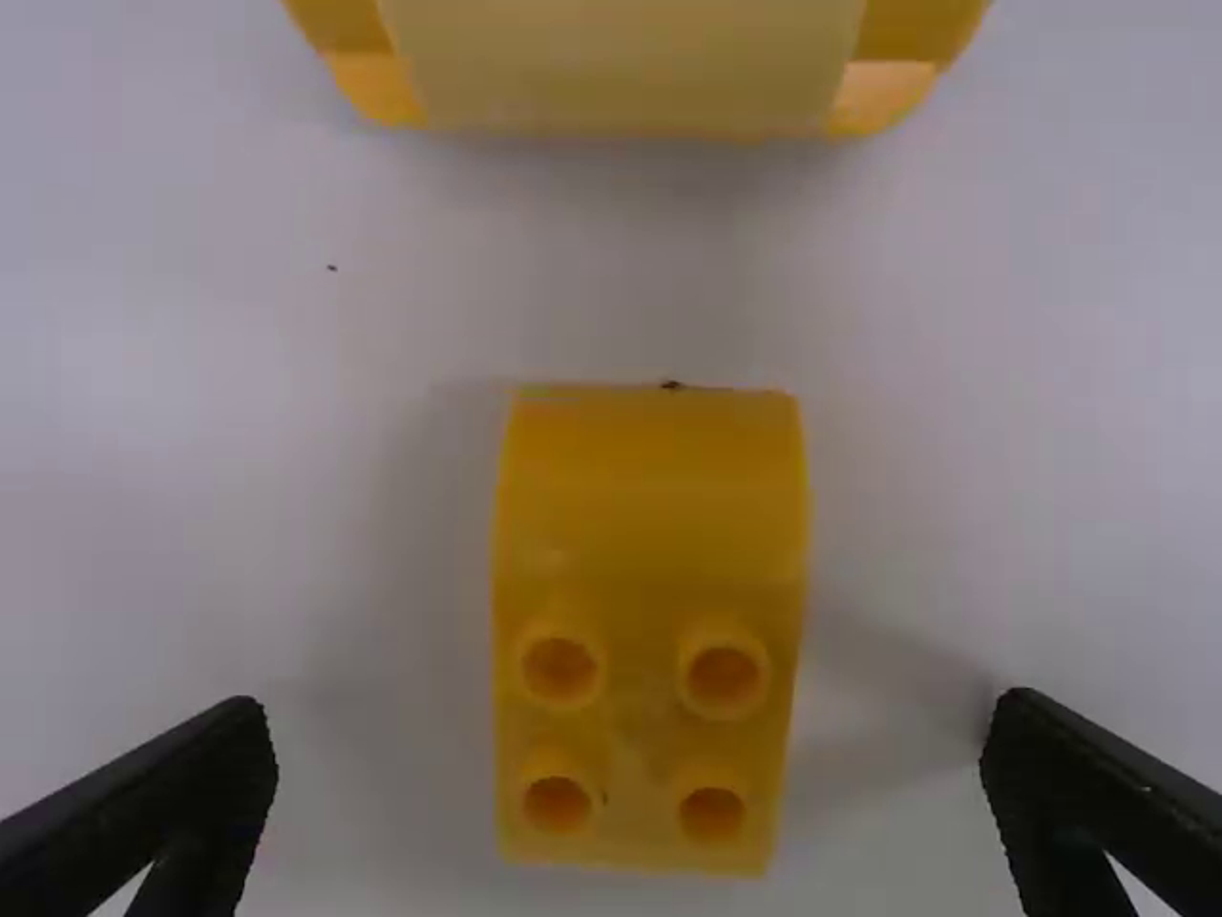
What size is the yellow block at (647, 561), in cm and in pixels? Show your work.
Real size ≈ 5.5 cm
Edge pixels: (632, 867), (657, 388)
Size in the image = √((657 − 632)² + (867 − 388)²) = 480 px
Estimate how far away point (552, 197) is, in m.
0.085
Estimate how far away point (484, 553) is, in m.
0.098
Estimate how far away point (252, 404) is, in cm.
9.4
